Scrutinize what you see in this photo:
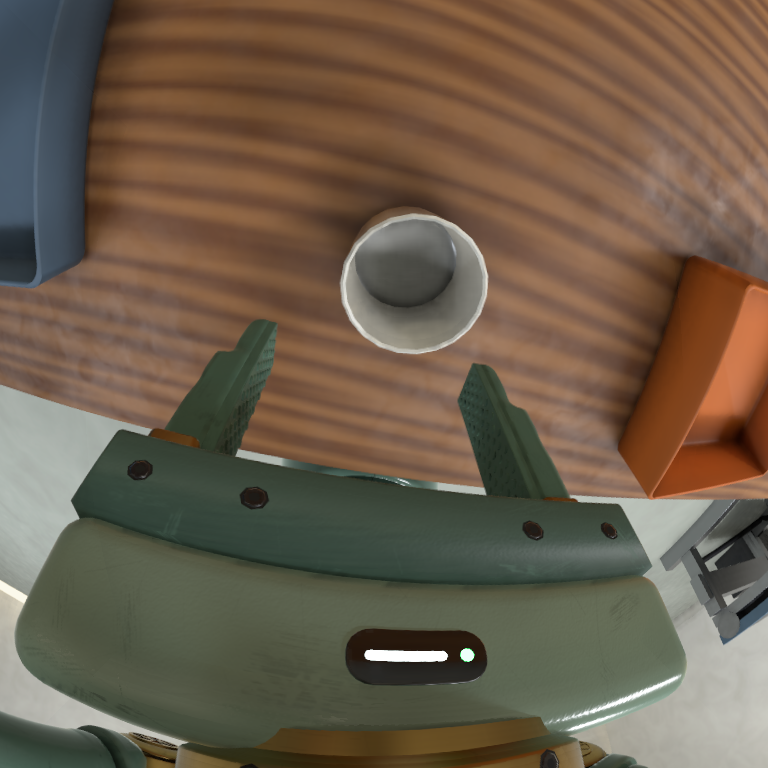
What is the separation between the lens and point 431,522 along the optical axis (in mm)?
62

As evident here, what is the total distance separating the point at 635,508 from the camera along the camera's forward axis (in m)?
1.632

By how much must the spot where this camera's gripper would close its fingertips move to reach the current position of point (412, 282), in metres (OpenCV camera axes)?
(0.023, -0.056, 0.082)

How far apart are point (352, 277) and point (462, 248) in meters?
0.063

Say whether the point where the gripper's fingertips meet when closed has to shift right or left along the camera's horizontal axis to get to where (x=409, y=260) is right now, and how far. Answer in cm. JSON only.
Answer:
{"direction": "right", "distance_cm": 2.0}

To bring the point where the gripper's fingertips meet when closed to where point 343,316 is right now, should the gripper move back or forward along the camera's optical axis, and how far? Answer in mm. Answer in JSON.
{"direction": "forward", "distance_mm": 96}

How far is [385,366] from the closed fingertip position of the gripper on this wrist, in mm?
117

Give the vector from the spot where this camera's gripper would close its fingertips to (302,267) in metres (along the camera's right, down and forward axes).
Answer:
(-0.047, -0.065, 0.077)

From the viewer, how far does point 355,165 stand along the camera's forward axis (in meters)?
0.197

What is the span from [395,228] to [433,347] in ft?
0.260

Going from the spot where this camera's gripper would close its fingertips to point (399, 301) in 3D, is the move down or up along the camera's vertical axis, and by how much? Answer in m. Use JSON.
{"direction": "up", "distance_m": 0.045}

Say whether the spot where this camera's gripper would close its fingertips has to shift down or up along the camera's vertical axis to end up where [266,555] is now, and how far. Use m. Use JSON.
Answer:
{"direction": "down", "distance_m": 0.033}

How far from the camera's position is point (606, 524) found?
0.069 metres

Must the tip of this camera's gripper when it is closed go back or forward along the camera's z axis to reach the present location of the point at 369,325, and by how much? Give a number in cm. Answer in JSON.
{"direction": "forward", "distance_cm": 4.7}

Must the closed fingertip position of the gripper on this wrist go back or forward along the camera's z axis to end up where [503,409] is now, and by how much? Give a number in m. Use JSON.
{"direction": "back", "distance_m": 0.027}

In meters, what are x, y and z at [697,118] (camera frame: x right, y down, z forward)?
(0.230, -0.195, 0.162)

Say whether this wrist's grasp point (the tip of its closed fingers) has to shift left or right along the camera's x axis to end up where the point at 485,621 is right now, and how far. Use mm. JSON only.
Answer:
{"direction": "right", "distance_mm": 19}

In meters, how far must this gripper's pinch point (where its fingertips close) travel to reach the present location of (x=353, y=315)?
0.043

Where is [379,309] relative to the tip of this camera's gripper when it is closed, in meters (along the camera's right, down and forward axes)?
(0.002, -0.037, 0.075)

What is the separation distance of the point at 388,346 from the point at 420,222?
82 mm
